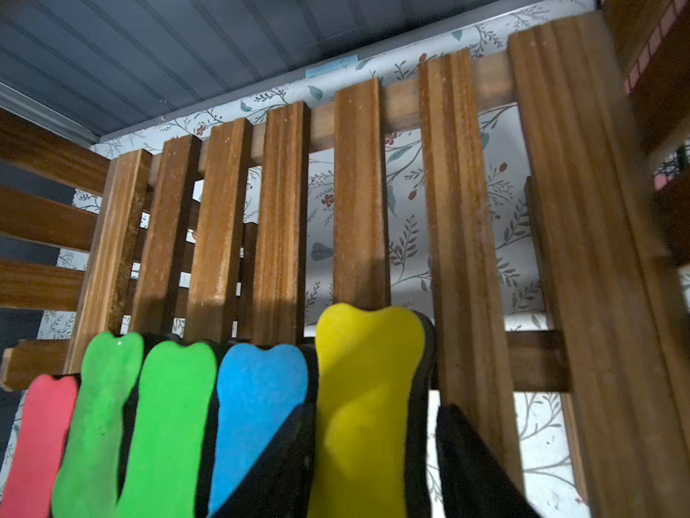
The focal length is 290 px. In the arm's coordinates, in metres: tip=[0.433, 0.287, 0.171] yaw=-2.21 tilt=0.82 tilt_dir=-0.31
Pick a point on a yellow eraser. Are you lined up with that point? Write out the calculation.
Yellow eraser: pixel (363, 403)
Where the gripper would land if lowered vertically: (380, 419)
Offset right in the image ≈ -0.001 m
Offset up in the image ≈ 0.007 m
Image right, in the arm's axes = (cos(yaw), sin(yaw)) = (cos(-2.21), sin(-2.21)) = (-0.597, -0.803)
Image up, in the arm's axes = (-sin(yaw), cos(yaw)) = (0.803, -0.597)
Move = offset right × image right + offset up × image up = -0.001 × (-0.597, -0.803) + 0.007 × (0.803, -0.597) = (0.006, -0.003) m
Target = tip + move = (0.433, 0.287) + (0.006, -0.003) = (0.439, 0.284) m
Distance to move = √(0.006² + (-0.003)²) = 0.007 m
Lined up (within 0.02 m)? 0.007 < 0.02, so yes
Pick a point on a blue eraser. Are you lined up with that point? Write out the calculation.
Blue eraser: pixel (256, 403)
Where the gripper would land if lowered vertically: (380, 419)
Offset right in the image ≈ -0.043 m
Offset up in the image ≈ 0.004 m
Image right, in the arm's axes = (cos(yaw), sin(yaw)) = (cos(-2.21), sin(-2.21)) = (-0.597, -0.803)
Image up, in the arm's axes = (-sin(yaw), cos(yaw)) = (0.803, -0.597)
Move = offset right × image right + offset up × image up = -0.043 × (-0.597, -0.803) + 0.004 × (0.803, -0.597) = (0.029, 0.032) m
Target = tip + move = (0.433, 0.287) + (0.029, 0.032) = (0.462, 0.319) m
Distance to move = √(0.029² + 0.032²) = 0.043 m
Lined up (within 0.02 m)? 0.043 ≥ 0.02, so no
